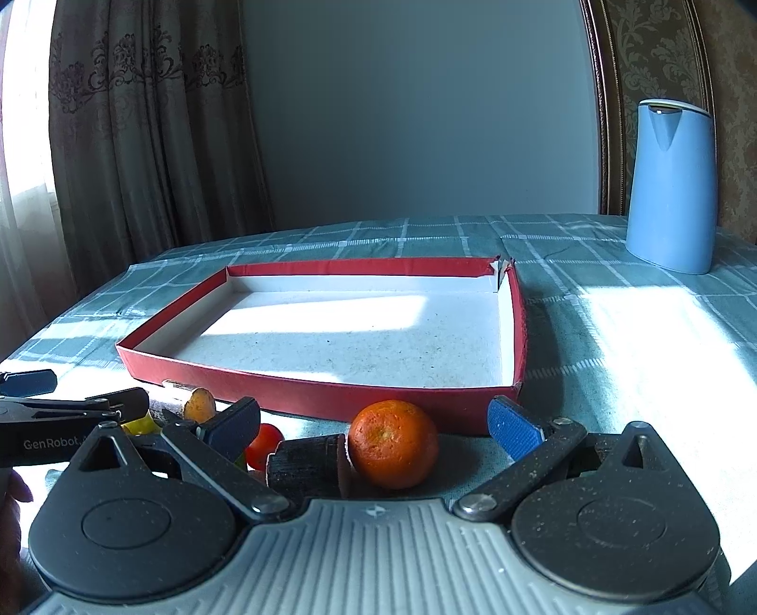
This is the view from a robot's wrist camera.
Width of the orange located at (392, 438) please.

4.2 centimetres

Can you tell how far the tall blue jug located at (663, 184) is from the camera?

32.7 centimetres

